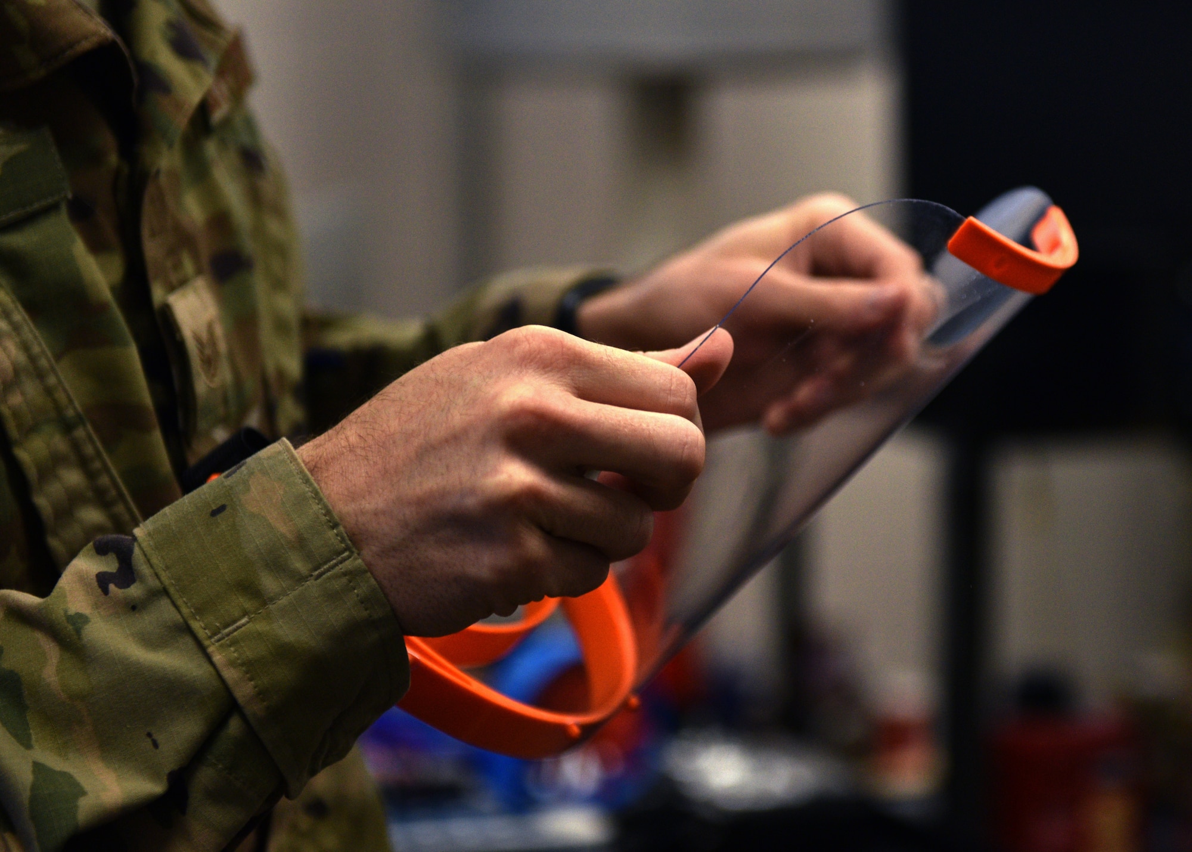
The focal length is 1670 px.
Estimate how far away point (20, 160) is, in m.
0.524
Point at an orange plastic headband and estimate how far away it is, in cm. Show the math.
Pixel: (520, 718)
Endpoints: (410, 713), (636, 651)
Apparent size = sqrt((636 - 410)^2 + (713 - 651)^2) = 234 px
Physical size: about 7.7 cm
Distance from the camera = focal length * physical size / apparent size = 1670 * 7.7 / 234 = 55.0 cm
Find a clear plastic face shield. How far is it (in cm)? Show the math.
Pixel: (776, 470)
Endpoints: (471, 742), (1033, 189)
Apparent size = sqrt((1033 - 471)^2 + (742 - 189)^2) = 788 px
Physical size: about 28.4 cm
Distance from the camera = focal length * physical size / apparent size = 1670 * 28.4 / 788 = 60.2 cm
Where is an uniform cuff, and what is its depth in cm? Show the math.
Pixel: (282, 607)
Endpoints: (218, 479), (349, 746)
Apparent size = sqrt((349 - 218)^2 + (746 - 479)^2) = 297 px
Physical size: about 8.6 cm
Distance from the camera = focal length * physical size / apparent size = 1670 * 8.6 / 297 = 48.4 cm
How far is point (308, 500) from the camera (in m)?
0.480
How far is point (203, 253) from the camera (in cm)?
59.4
